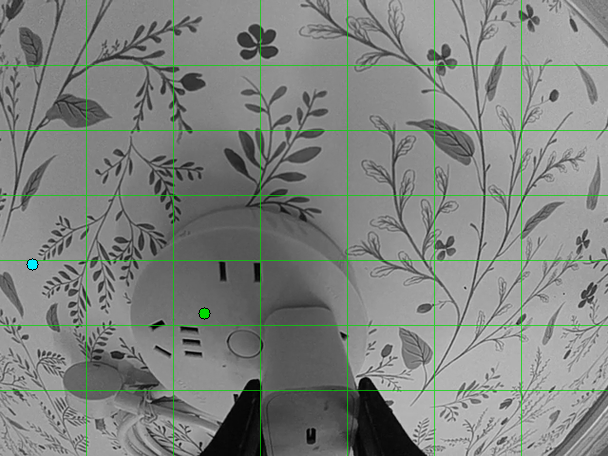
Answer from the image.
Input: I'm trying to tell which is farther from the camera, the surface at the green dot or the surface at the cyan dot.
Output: surface at the cyan dot
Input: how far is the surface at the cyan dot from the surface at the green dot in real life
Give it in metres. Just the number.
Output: 0.123
